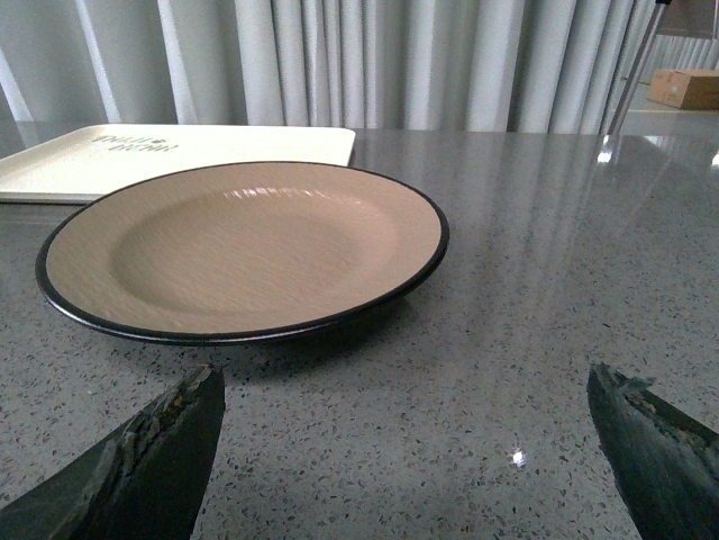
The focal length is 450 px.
In camera coordinates, the cream-white tray near column 169, row 153 has a depth of 55.1 cm.
The camera is separated from the thin metal pole near column 637, row 64 by 62.9 cm.
distance from the cream-white tray near column 169, row 153 to the beige plate near column 243, row 243 is roughly 32.3 cm
The additional distance from the camera to pixel column 463, row 209, beyond the beige plate near column 243, row 243, is 10.7 cm.
Of pixel column 572, row 102 and pixel column 267, row 241, the one sitting further away is pixel column 572, row 102.
Seen from the camera, pixel column 266, row 201 lies at a depth of 34.1 cm.
The camera depth at pixel column 338, row 442 is 18.5 cm.
